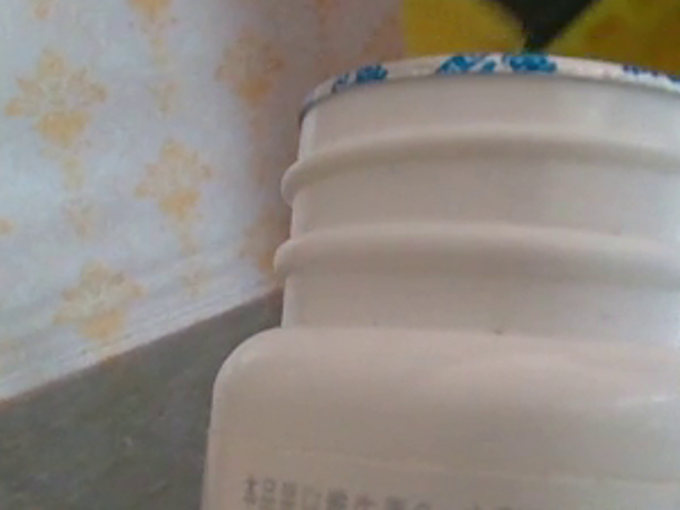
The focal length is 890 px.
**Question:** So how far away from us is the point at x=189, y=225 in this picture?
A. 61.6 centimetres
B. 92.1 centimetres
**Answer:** A

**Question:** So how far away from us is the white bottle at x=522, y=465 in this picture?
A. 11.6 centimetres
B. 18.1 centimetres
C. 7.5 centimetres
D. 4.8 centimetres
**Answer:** D

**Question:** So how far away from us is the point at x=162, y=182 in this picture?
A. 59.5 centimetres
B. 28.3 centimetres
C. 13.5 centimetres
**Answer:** A

